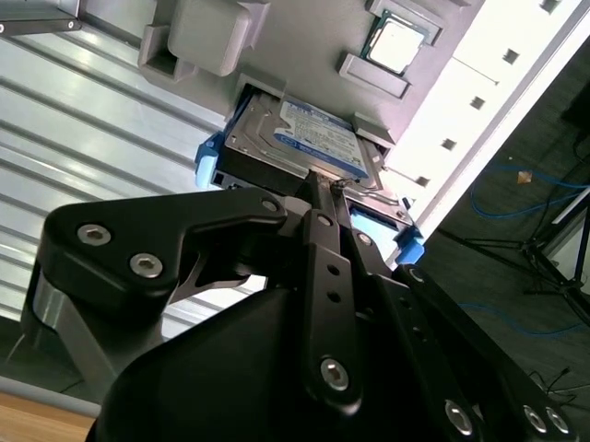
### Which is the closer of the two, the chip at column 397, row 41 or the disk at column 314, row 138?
The disk, by the look of it.

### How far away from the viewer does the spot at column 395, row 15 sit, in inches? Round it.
The spot at column 395, row 15 sits about 10 inches away.

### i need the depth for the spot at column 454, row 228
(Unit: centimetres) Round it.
Looks like 125 centimetres.

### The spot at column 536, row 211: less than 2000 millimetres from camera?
yes

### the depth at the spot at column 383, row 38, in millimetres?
Depth: 263 millimetres.

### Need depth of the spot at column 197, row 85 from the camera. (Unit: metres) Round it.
Approximately 0.29 metres.

